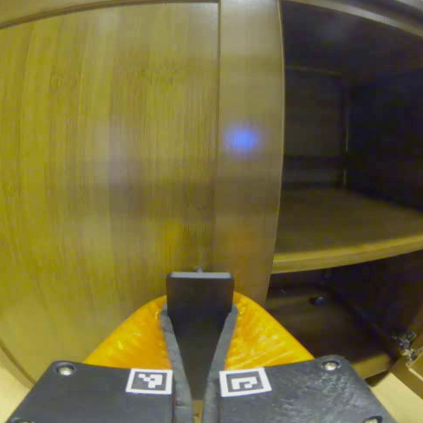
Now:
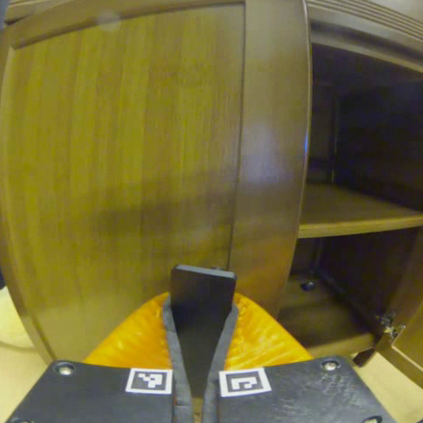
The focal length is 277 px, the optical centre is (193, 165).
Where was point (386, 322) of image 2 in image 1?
[405, 343]
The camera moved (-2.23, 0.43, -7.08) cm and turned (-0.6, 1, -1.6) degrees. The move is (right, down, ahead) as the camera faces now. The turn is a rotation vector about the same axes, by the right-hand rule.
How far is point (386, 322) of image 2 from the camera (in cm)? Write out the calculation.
Same point in image 1: (405, 343)
Lens distortion: too large to triangulate
Depth ~ 31.6 cm
